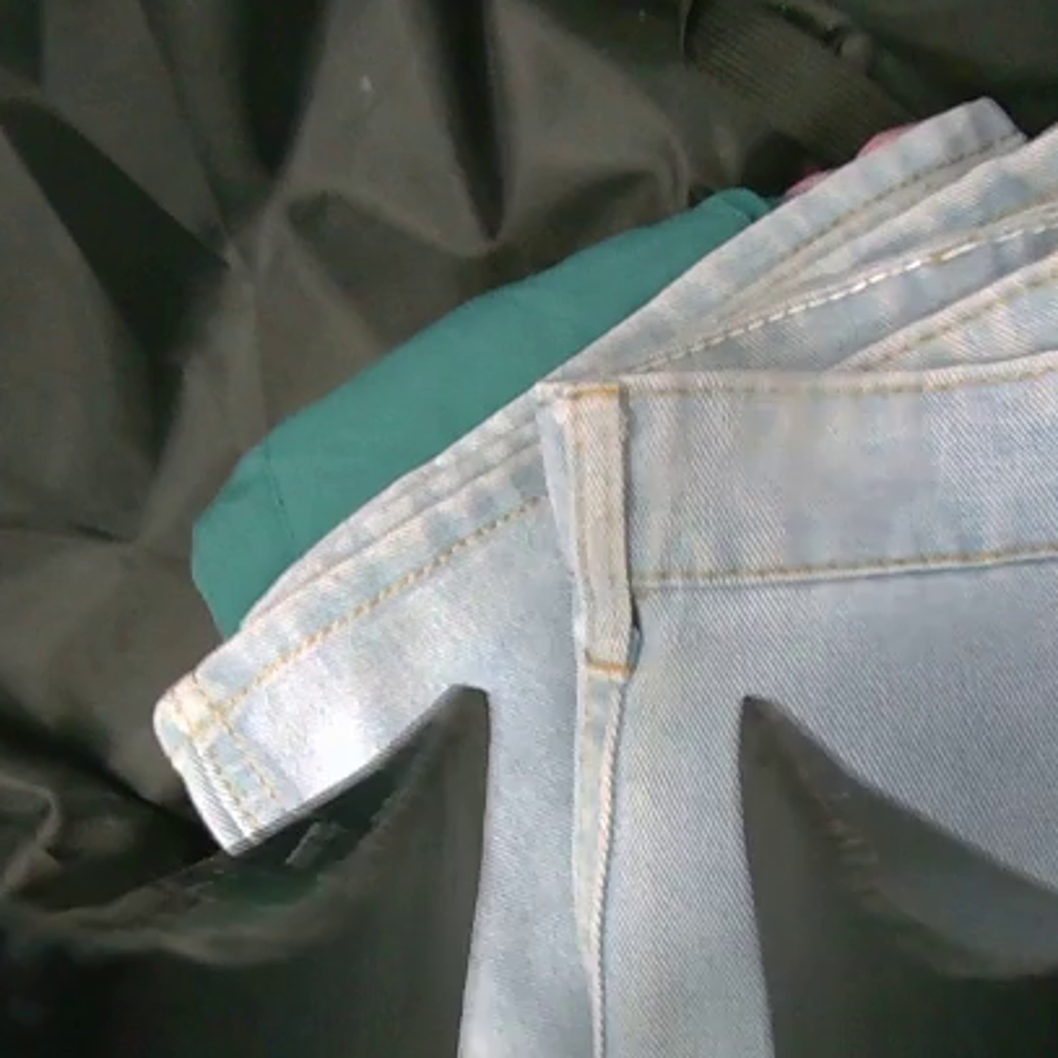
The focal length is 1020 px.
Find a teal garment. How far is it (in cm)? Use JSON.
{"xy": [412, 399], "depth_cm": 23.6}
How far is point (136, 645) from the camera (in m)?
0.294
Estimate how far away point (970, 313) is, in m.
0.207
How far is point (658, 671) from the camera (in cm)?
19.9
